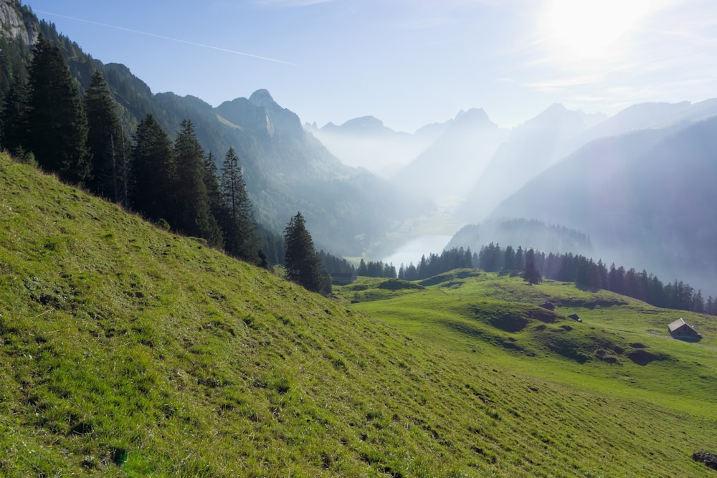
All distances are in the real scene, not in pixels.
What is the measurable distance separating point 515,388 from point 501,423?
37.2 ft

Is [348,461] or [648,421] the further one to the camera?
[648,421]

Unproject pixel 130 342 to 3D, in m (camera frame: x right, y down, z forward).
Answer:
(-9.17, 4.19, 13.56)

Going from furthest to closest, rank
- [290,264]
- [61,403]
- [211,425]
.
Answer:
[290,264] > [211,425] > [61,403]

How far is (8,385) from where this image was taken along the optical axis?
9.23m

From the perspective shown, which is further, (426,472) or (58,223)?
(58,223)

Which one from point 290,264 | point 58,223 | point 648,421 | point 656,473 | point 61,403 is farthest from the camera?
point 290,264

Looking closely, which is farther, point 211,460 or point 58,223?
point 58,223

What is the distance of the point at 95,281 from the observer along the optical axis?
16.1 meters

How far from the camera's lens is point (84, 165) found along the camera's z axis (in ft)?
139

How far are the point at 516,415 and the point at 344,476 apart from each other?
1923cm

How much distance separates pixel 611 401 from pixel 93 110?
8409cm

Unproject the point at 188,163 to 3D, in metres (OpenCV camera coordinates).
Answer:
(-26.84, -11.86, 53.03)

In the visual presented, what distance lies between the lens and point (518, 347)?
259ft

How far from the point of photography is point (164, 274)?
21156mm

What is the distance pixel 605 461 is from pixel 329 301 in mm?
25450

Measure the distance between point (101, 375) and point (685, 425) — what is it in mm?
65455

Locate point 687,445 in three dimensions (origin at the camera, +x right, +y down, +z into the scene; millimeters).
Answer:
(34955, 21956, 35781)

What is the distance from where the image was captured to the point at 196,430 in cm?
1098

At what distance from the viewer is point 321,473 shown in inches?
449

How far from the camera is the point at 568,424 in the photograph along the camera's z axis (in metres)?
28.0

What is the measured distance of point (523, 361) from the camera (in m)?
71.1

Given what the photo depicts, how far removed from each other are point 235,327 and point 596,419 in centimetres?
3469
